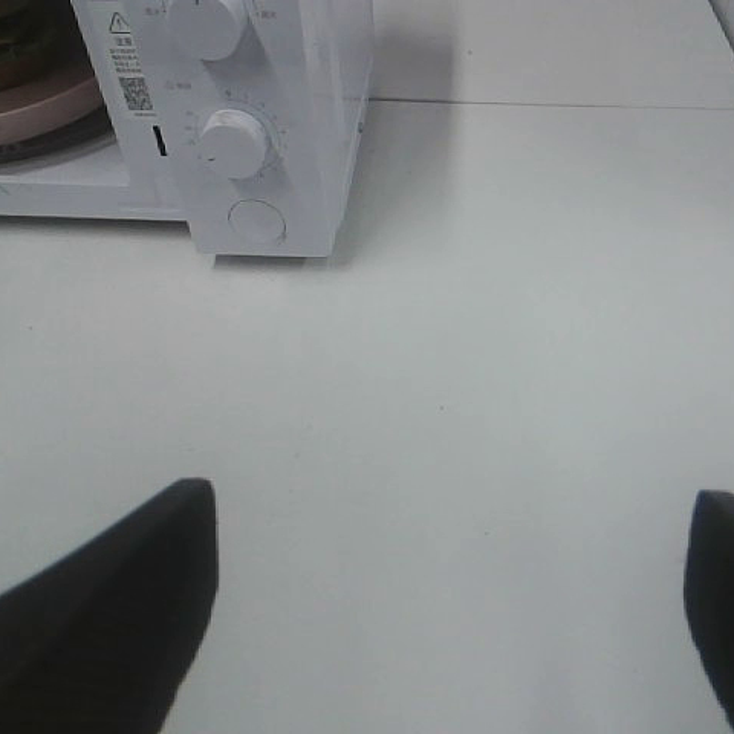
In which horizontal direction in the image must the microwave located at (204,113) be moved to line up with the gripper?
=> Right
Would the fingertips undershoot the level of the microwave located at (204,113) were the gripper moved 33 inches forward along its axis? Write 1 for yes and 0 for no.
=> 0
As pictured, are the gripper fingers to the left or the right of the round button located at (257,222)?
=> Right
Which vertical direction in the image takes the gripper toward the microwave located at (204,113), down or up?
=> Up
